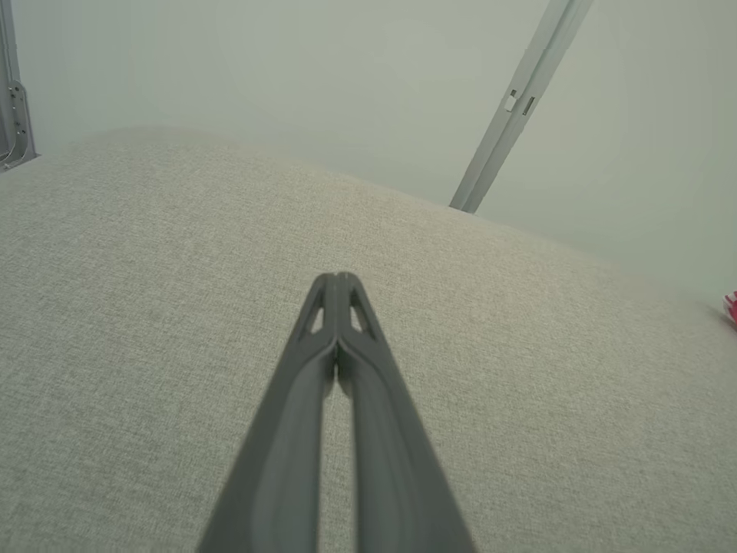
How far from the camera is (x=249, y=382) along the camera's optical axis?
0.684ft

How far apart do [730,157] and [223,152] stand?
97.9 cm

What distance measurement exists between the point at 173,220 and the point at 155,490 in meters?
0.206

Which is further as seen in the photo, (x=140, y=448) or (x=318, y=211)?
(x=318, y=211)

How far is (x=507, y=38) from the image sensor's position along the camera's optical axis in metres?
0.676

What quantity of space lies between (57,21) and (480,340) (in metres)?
0.965

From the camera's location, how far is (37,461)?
0.149m

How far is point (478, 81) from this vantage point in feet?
2.348

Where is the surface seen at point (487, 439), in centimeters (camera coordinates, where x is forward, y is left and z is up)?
(23.6, -7.2, -9.8)

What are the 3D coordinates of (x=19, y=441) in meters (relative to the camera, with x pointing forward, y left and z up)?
(0.151, 0.158, -0.076)

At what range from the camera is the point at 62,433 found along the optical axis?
0.159 m

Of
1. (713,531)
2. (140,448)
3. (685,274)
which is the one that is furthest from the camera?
(685,274)

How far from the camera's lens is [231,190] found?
358 mm

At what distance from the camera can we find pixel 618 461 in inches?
10.09

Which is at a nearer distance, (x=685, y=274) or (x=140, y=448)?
(x=140, y=448)

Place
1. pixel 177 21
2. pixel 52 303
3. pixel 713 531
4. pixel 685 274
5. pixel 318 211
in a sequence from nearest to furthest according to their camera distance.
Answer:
pixel 52 303, pixel 713 531, pixel 318 211, pixel 177 21, pixel 685 274

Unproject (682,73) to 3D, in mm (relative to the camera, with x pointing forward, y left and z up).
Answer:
(709, -579, 375)

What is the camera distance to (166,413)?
0.182 m

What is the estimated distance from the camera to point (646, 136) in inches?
30.49

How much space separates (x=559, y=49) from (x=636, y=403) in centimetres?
65.3

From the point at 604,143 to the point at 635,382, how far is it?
63.9cm

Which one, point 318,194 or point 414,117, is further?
point 414,117

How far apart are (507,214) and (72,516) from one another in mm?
893
